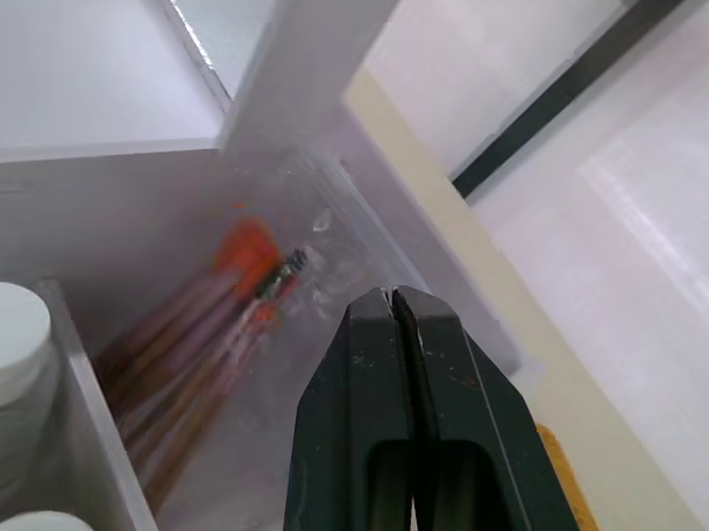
Kindly provide the distance between point (635,326) and point (390,337).
1: 26.7 centimetres
2: 57.3 centimetres
2
How far is point (589,386) from where the picture was taken?
1: 81.4 centimetres
2: 44.8 centimetres
2
Point (635,326) — depth?
1: 116.1 centimetres
2: 53.7 centimetres
2
